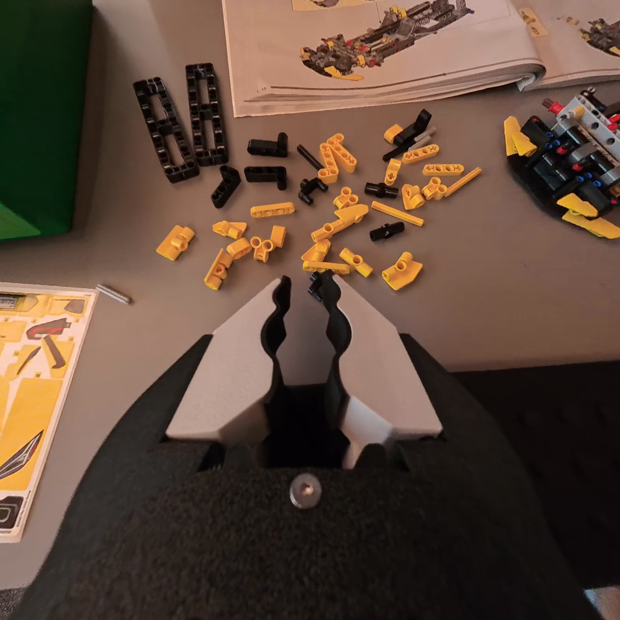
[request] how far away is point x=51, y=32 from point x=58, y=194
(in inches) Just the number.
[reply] 5
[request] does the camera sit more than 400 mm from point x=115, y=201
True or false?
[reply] False.
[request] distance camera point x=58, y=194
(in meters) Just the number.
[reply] 0.17
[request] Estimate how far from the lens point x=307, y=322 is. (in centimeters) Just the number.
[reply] 17
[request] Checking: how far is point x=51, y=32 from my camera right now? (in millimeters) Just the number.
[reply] 185
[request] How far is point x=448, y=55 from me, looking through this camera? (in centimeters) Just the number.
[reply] 23
